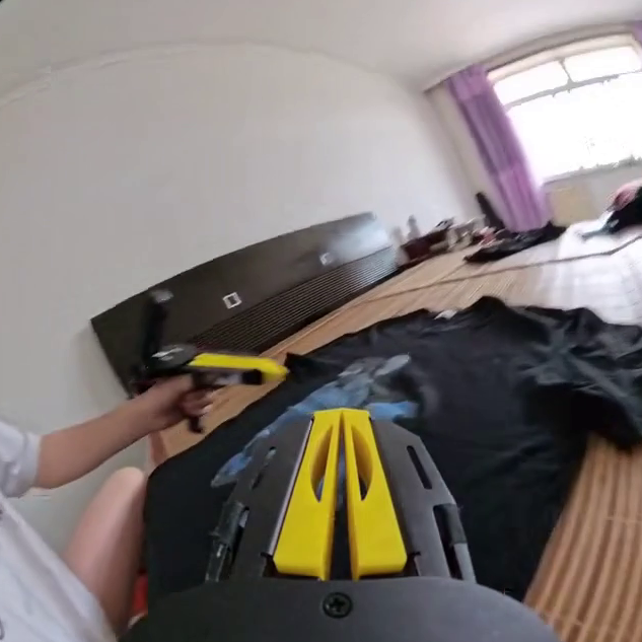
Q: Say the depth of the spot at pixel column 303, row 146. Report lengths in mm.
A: roughly 2468 millimeters
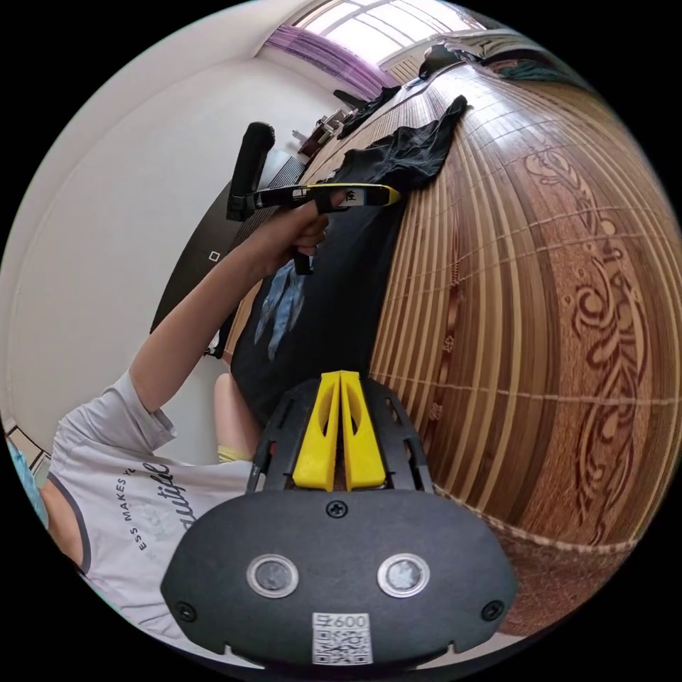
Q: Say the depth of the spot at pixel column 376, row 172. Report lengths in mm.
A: roughly 396 millimeters
